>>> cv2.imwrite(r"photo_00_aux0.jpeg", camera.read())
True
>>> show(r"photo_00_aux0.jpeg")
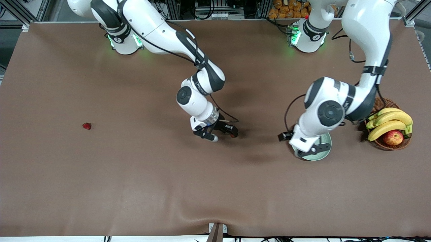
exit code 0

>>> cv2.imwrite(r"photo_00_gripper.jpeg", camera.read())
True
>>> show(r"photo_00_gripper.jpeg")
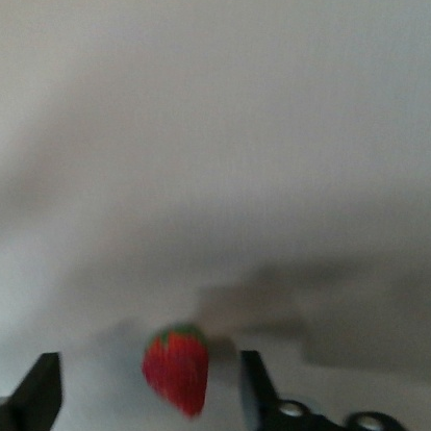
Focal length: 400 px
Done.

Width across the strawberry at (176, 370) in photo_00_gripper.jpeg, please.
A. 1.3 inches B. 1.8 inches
A

